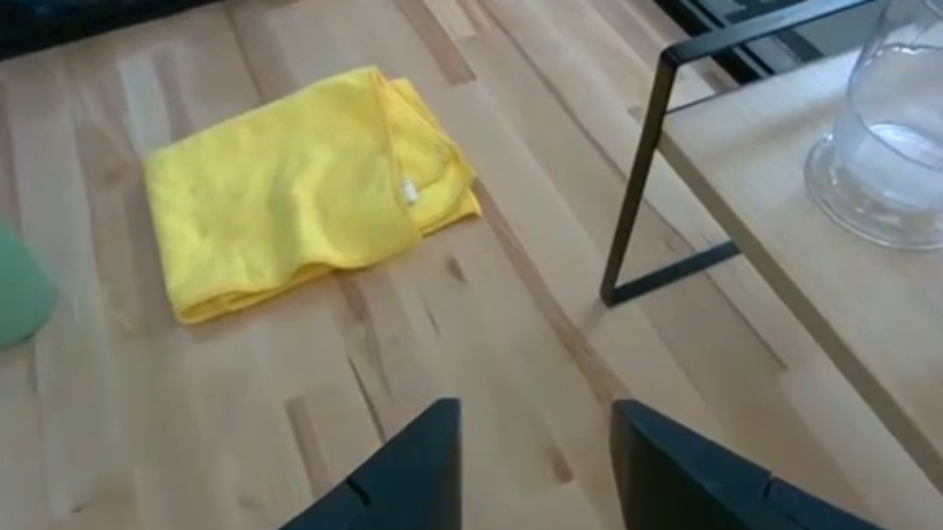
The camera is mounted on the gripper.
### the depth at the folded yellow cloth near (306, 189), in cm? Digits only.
43.0

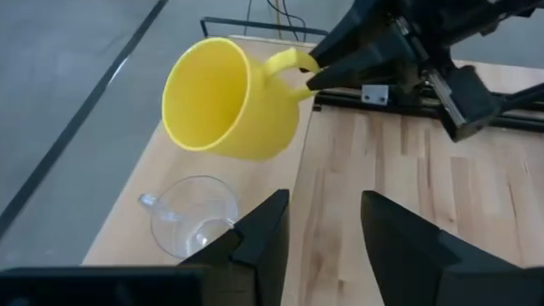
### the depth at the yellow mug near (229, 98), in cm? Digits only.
26.2

